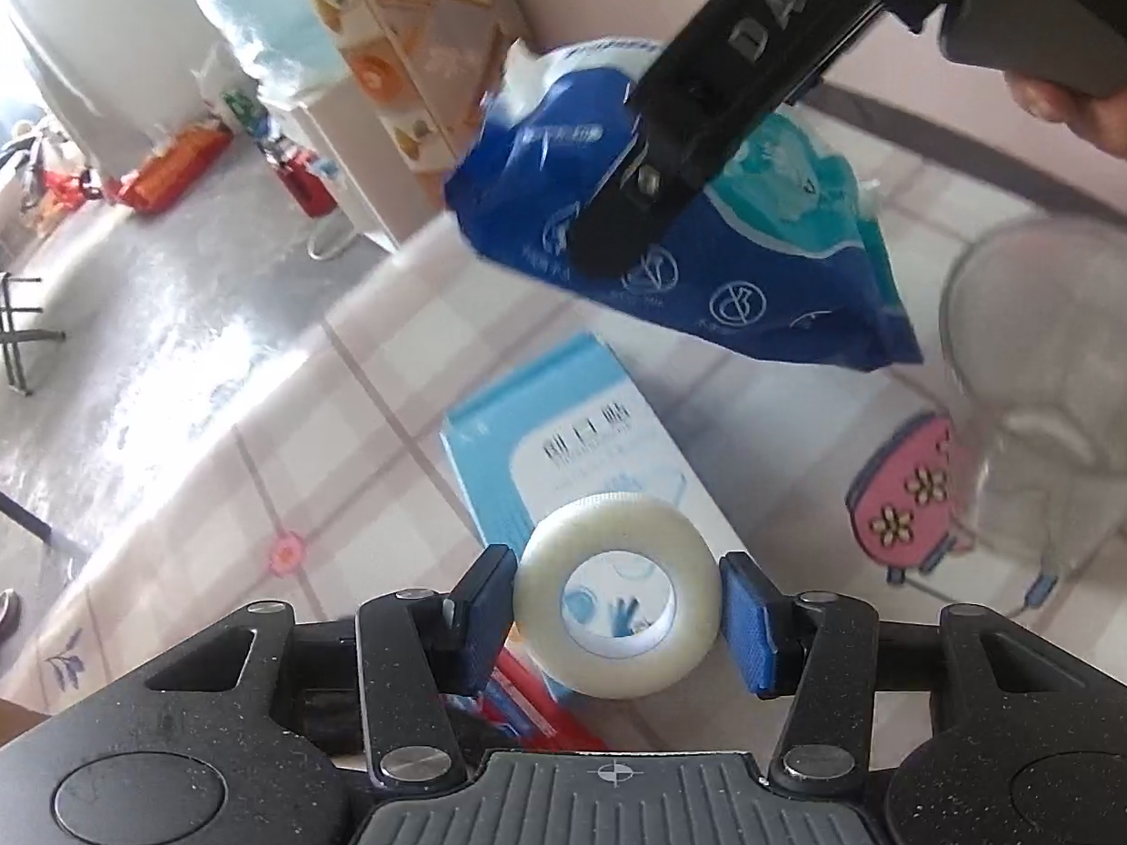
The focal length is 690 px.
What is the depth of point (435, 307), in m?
0.32
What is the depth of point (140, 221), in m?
1.75
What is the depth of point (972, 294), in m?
0.16
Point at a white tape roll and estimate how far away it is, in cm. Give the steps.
Location: (633, 522)
Opposite edges: (514, 596), (720, 596)
Apparent span = 720 − 514 = 206 px
Physical span ≈ 3.9 cm
Distance = focal length × physical span / apparent span = 690 × 3.9 / 206 = 13.1 cm
